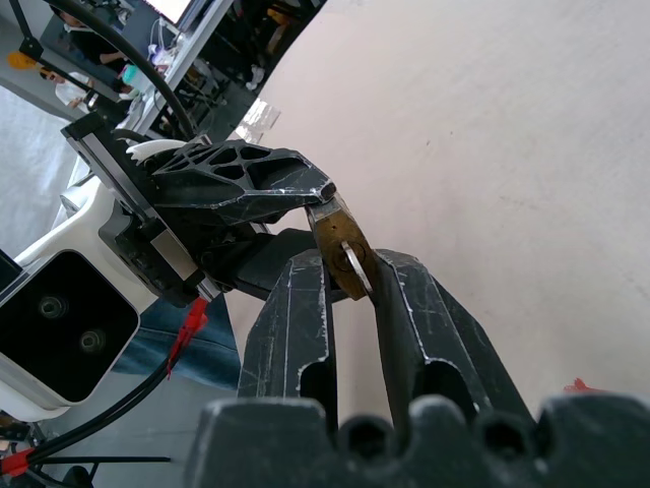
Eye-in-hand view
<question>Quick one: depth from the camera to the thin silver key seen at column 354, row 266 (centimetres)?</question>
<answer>9.5 centimetres</answer>
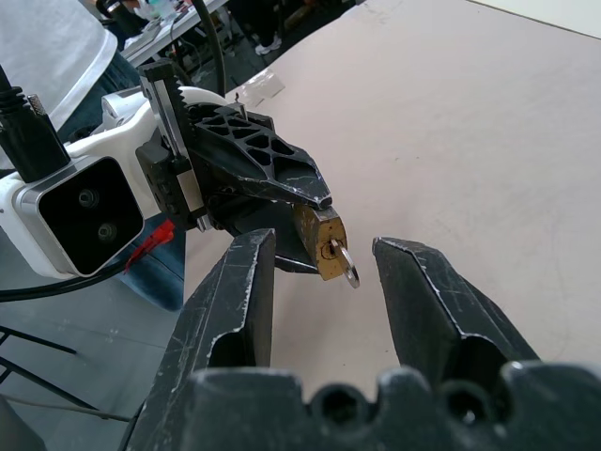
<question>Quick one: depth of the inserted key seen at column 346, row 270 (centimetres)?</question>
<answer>11.4 centimetres</answer>
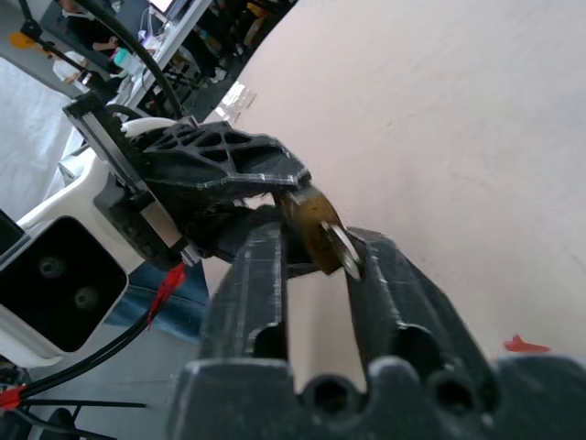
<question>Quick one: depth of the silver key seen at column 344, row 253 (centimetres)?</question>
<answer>8.7 centimetres</answer>
